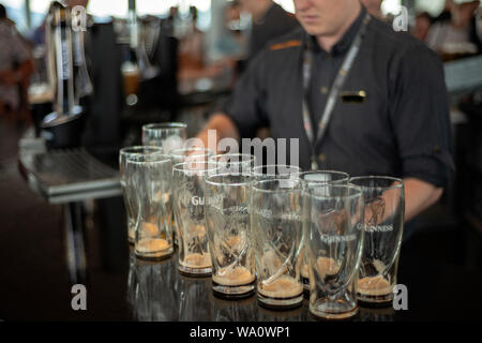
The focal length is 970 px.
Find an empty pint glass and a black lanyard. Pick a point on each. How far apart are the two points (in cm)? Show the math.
Empty pint glass: pixel (333, 248), depth ≈ 125.8 cm
Black lanyard: pixel (332, 91), depth ≈ 189.4 cm
Offset across the image ≈ 26.1 cm
Depth offset = 189.4 - 125.8 = 63.6 cm
Total distance = √(offset across the image² + depth offset²) = √(26.1² + 63.6²) = 68.7 cm
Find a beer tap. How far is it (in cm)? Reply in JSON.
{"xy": [80, 59], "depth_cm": 223.9}
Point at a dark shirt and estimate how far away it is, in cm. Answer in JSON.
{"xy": [363, 125], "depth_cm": 187.9}
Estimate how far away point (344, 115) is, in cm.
189.0
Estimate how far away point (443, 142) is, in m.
1.798
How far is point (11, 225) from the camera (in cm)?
164.0
